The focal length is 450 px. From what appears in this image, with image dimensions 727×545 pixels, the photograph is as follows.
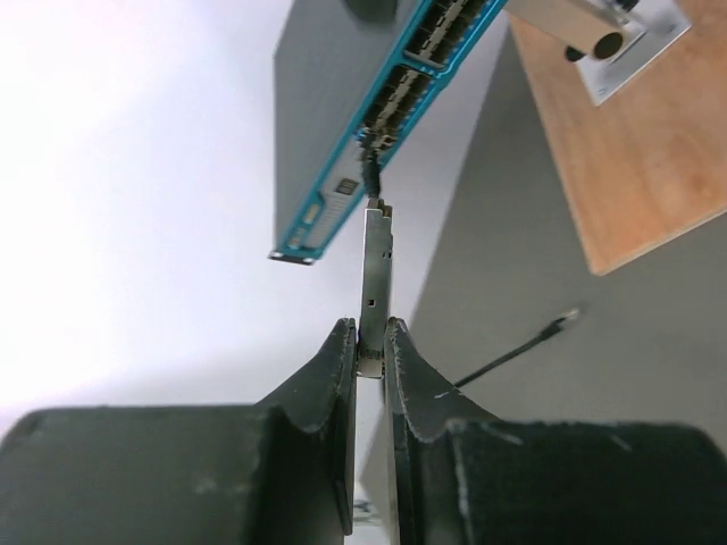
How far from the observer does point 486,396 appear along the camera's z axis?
0.540 m

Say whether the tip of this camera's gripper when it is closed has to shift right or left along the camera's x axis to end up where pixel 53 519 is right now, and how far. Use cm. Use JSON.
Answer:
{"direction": "left", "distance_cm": 2.2}

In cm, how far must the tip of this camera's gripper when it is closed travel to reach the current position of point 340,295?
52.2

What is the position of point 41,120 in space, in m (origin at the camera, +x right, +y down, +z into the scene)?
(-0.352, -0.164, 0.471)

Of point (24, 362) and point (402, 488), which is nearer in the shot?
point (402, 488)

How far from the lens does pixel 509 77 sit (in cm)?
62.8

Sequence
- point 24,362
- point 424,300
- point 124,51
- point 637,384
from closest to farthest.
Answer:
1. point 637,384
2. point 124,51
3. point 24,362
4. point 424,300

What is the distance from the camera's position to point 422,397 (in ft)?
0.275

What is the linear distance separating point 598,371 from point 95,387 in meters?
0.590

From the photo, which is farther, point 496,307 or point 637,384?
point 496,307

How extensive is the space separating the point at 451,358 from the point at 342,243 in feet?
0.738

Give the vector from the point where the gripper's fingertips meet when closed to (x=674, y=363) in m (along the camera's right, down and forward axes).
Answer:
(0.250, 0.056, 0.212)

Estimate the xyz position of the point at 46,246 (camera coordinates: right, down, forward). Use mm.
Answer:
(-371, -30, 504)

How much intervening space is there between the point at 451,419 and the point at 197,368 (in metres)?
0.604

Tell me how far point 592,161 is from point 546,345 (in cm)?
20.1

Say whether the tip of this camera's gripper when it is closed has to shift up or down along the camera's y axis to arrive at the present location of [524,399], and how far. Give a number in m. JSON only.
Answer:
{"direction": "down", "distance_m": 0.120}

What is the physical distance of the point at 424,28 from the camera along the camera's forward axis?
0.236m

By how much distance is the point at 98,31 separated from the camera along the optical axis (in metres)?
0.471

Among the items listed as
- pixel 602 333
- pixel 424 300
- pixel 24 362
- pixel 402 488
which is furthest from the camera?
pixel 424 300

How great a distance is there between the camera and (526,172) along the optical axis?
55.8cm

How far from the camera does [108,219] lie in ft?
1.714

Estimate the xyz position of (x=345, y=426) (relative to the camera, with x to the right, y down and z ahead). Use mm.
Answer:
(-5, 34, 97)

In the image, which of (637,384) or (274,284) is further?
(274,284)

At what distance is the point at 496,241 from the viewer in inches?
22.91

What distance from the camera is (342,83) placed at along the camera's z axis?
12.22 inches

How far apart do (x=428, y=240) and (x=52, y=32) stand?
1.732ft

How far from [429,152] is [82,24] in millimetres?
450
